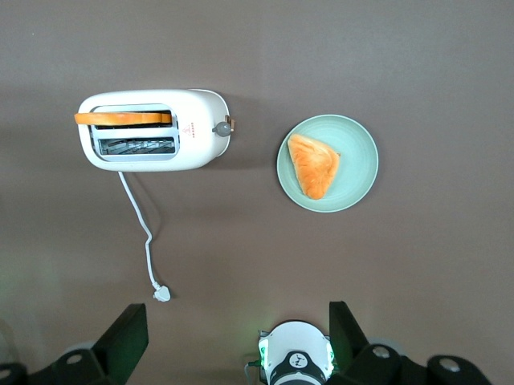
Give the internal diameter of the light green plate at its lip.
about 18 cm
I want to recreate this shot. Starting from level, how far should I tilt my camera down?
about 73 deg
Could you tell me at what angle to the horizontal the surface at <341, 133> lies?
about 5 deg
